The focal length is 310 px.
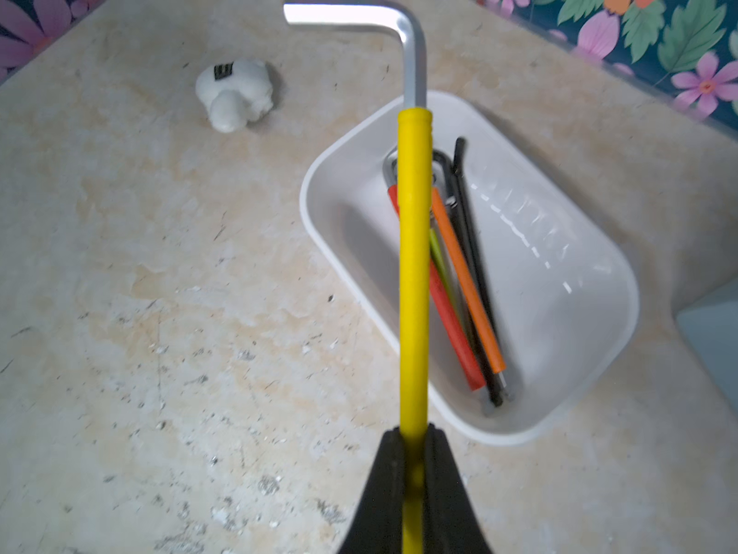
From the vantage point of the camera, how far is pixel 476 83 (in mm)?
323

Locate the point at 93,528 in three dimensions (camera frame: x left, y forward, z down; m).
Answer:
(0.212, 0.265, 0.182)

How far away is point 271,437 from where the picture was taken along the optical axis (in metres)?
0.265

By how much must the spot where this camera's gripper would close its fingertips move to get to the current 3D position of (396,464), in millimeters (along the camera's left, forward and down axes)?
(2, -18, -6)

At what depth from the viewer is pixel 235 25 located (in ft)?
1.249

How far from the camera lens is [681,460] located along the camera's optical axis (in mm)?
220

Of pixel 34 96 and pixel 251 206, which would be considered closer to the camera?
pixel 251 206

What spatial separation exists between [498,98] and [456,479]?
1.144 feet

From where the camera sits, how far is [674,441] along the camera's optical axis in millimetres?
223

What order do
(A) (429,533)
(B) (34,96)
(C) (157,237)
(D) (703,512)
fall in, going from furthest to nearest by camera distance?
1. (B) (34,96)
2. (C) (157,237)
3. (D) (703,512)
4. (A) (429,533)

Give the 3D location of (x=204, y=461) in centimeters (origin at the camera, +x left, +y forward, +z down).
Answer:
(13.1, 26.7, 13.9)

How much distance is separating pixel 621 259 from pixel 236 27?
462mm

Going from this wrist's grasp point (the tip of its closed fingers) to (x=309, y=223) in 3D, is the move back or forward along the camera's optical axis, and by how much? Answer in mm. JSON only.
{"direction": "forward", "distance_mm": 139}

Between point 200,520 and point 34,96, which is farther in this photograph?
point 34,96

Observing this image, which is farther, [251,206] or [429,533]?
[251,206]

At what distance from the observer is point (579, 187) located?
0.281 metres

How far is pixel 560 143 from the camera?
11.58 inches

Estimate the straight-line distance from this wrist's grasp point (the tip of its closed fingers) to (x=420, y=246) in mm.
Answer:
60

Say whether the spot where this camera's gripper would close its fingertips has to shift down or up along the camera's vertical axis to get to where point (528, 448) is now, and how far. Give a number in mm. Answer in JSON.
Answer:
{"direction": "down", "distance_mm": 77}

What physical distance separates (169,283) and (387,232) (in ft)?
0.688

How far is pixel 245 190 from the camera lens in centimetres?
32.1

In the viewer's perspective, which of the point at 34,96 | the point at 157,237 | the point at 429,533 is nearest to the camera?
the point at 429,533

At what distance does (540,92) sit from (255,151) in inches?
11.98

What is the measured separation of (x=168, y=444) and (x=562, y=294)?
0.351 meters

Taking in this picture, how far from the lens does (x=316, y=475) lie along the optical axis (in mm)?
254

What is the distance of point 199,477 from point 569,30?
552 millimetres

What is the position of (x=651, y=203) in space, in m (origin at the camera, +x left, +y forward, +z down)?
(-0.267, 0.268, -0.065)
